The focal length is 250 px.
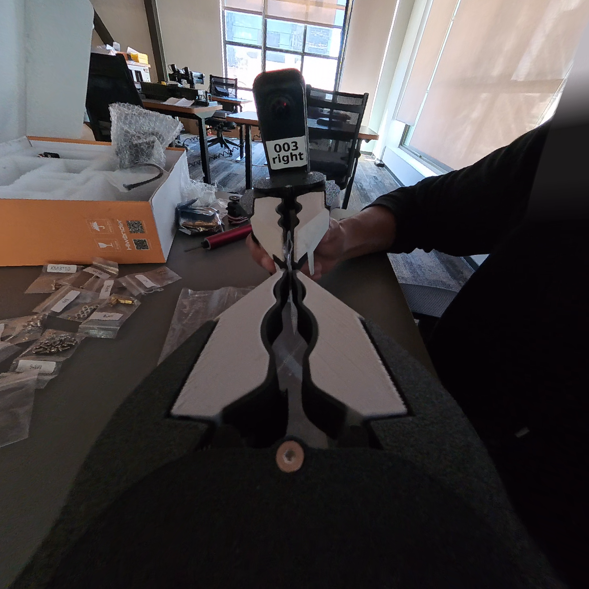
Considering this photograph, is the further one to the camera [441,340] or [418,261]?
[418,261]

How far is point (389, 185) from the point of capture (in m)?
3.767

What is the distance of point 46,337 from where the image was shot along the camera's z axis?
0.772 feet

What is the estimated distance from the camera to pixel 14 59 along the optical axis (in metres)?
0.392

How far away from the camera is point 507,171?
0.299 meters

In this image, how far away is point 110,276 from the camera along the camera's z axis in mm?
321

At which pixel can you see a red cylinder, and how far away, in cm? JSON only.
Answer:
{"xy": [226, 237], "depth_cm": 39.3}

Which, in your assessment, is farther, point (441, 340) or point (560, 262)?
point (441, 340)

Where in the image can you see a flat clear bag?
[202, 306]

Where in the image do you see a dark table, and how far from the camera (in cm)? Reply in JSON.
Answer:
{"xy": [103, 400], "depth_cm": 20.2}

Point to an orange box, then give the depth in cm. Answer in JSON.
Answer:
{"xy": [77, 229], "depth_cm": 30.0}

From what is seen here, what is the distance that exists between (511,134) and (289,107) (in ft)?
8.451

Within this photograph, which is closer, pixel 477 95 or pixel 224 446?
pixel 224 446

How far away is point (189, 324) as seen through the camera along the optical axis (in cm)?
27.3

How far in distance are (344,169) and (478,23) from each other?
84.57 inches

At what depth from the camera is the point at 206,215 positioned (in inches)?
17.08

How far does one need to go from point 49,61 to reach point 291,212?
1.807 feet

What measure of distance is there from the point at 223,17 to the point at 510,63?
5139mm

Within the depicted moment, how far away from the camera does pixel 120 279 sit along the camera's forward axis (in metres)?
0.306

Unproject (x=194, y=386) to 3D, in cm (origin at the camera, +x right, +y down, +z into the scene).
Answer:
(-2.8, 2.6, 7.0)

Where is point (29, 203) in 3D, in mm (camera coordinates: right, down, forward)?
(-293, -101, 273)
